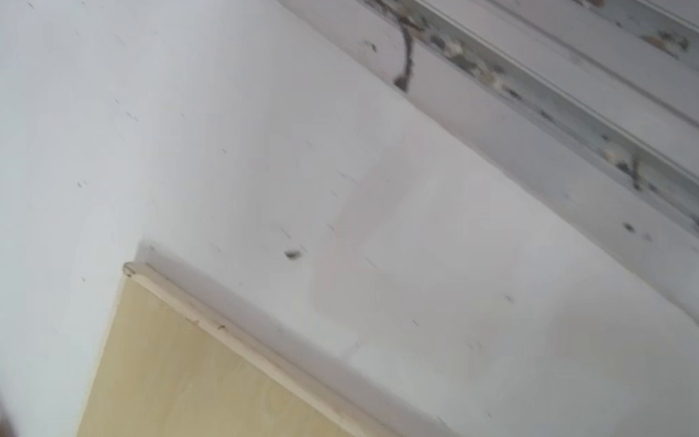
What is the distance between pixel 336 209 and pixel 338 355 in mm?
36

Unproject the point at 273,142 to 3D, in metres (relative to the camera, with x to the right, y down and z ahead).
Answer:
(-0.023, -0.021, 0.137)

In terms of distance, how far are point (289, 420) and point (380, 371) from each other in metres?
0.03

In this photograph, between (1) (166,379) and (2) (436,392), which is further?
(1) (166,379)

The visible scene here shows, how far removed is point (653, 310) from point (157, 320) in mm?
132

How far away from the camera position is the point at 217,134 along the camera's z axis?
0.14 meters

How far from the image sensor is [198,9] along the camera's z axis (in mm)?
155

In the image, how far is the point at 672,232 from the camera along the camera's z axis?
0.11 meters

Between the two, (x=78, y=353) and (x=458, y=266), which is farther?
(x=78, y=353)

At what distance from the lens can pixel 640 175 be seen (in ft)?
0.38

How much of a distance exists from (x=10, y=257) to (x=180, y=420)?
114mm

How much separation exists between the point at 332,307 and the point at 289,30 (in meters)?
0.08

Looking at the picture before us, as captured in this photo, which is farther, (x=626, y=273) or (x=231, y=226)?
(x=231, y=226)

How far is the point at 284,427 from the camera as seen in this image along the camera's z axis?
0.404ft

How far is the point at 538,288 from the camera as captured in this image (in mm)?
107

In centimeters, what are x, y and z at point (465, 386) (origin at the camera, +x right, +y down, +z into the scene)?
(2.6, 3.6, 10.8)

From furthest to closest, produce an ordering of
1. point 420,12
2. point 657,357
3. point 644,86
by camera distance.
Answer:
point 420,12
point 644,86
point 657,357

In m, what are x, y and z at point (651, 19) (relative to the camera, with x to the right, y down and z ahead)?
(0.076, -0.047, 0.127)

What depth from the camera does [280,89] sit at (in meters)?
0.14

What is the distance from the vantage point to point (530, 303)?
10.6 centimetres

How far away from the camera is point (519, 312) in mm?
107

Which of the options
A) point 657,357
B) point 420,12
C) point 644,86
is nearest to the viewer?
point 657,357

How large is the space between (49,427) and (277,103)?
0.14 metres
